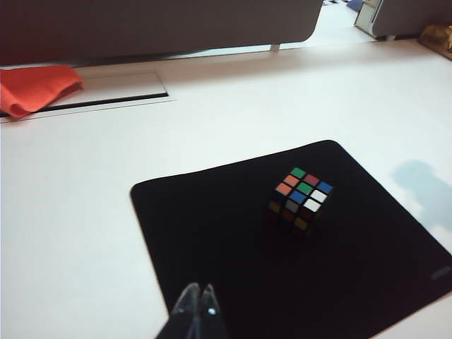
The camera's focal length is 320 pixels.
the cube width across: 2.4 inches
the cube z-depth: 15.3 inches
